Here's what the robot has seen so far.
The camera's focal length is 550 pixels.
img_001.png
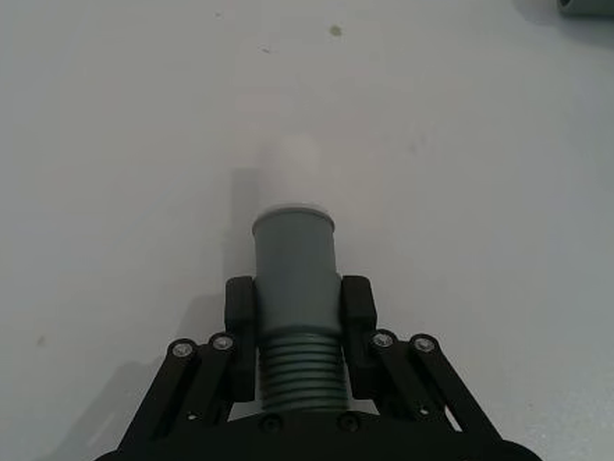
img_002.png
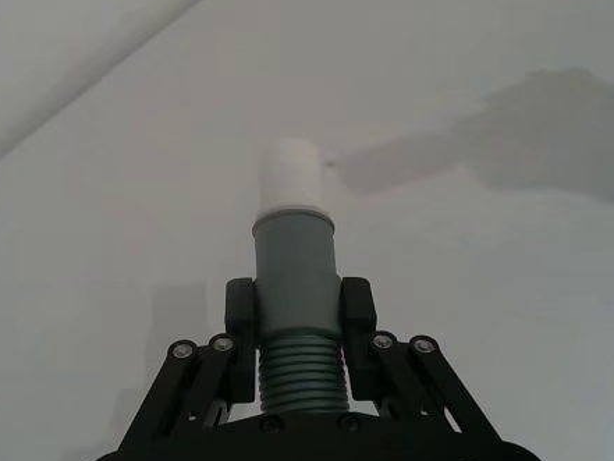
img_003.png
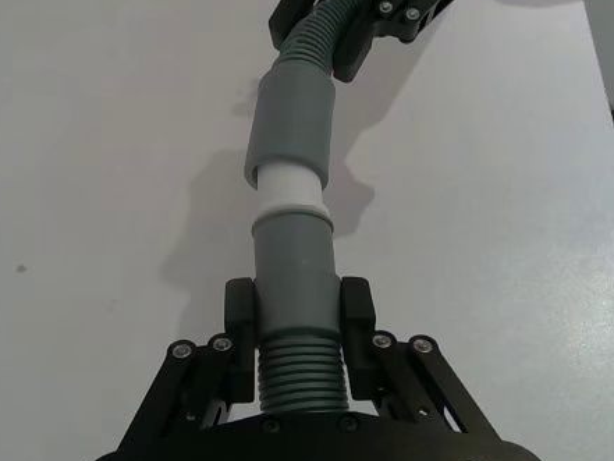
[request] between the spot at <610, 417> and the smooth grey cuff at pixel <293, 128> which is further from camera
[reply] Of the spot at <610, 417> and the smooth grey cuff at pixel <293, 128>, the more distant from the viewpoint is the spot at <610, 417>.
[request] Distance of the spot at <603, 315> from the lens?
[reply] In this image, the depth of the spot at <603, 315> is roughly 0.268 m.
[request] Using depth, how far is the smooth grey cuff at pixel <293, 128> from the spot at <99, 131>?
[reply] Between the smooth grey cuff at pixel <293, 128> and the spot at <99, 131>, the distance is 0.202 m.
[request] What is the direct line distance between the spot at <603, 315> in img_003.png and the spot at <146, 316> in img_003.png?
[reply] The straight-line distance between the spot at <603, 315> in img_003.png and the spot at <146, 316> in img_003.png is 0.219 m.
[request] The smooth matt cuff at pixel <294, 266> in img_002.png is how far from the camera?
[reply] Relative to the camera, the smooth matt cuff at pixel <294, 266> in img_002.png sits at a depth of 0.148 m.
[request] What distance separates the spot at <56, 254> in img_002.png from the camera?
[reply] Looking through the camera, the spot at <56, 254> in img_002.png is about 0.210 m away.
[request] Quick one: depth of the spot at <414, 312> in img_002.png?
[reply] Seen from the camera, the spot at <414, 312> in img_002.png lies at a depth of 0.210 m.
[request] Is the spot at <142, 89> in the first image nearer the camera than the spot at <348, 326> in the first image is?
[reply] No
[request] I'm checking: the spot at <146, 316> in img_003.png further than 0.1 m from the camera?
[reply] Yes
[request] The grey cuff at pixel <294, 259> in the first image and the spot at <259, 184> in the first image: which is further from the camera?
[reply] Ranking the grey cuff at pixel <294, 259> in the first image and the spot at <259, 184> in the first image by depth, the farther comes out as the spot at <259, 184> in the first image.
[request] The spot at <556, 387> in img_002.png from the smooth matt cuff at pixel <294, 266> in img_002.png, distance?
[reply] Straight-line distance, the spot at <556, 387> in img_002.png to the smooth matt cuff at pixel <294, 266> in img_002.png: 0.116 m.
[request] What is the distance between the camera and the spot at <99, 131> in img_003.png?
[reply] The depth of the spot at <99, 131> in img_003.png is 0.333 m.
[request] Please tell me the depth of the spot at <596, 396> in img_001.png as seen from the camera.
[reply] Looking through the camera, the spot at <596, 396> in img_001.png is about 0.163 m away.
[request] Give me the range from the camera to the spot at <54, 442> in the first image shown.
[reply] Measured from the camera, the spot at <54, 442> in the first image shown is 0.144 m away.
